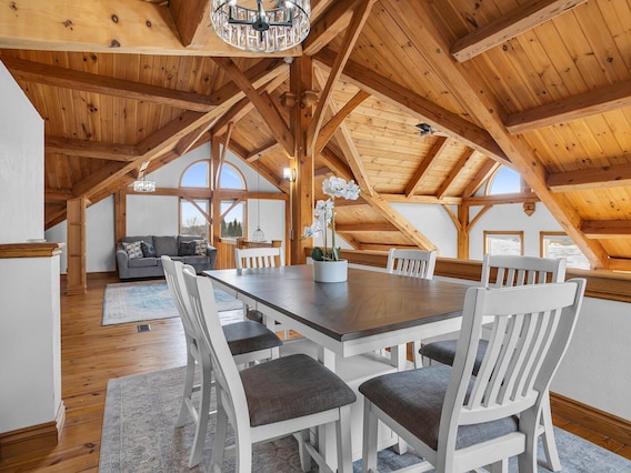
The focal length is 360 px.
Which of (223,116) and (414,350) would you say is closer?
(414,350)

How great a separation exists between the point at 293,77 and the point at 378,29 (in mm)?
1058

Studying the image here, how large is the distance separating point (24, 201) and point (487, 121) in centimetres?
385

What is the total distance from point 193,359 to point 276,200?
8.48m

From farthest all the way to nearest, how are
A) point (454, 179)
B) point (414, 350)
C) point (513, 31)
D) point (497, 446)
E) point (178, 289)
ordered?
1. point (454, 179)
2. point (513, 31)
3. point (414, 350)
4. point (178, 289)
5. point (497, 446)

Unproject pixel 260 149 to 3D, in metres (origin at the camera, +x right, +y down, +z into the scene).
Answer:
(-1.33, -2.10, 8.61)

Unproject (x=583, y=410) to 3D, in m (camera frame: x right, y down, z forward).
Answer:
(1.44, 0.93, 1.94)

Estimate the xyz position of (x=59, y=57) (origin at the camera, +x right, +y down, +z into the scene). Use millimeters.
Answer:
(-2257, -1581, 3139)

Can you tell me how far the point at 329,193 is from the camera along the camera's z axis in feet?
6.16

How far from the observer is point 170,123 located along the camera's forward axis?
4841 mm

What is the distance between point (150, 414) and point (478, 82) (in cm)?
379

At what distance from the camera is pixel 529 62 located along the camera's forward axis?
3.10 metres

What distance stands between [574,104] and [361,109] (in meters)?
3.03

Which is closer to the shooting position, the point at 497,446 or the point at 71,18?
the point at 497,446

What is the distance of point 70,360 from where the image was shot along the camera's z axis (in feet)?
9.94

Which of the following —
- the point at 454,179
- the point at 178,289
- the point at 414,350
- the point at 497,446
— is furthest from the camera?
the point at 454,179

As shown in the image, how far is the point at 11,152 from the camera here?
6.11 feet

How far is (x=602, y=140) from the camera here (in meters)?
3.49

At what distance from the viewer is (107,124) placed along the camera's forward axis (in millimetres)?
4448

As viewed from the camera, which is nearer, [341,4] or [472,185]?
[341,4]

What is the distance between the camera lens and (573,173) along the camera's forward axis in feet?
13.1

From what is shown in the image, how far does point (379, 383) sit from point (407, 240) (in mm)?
7305

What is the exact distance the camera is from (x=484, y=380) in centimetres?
99
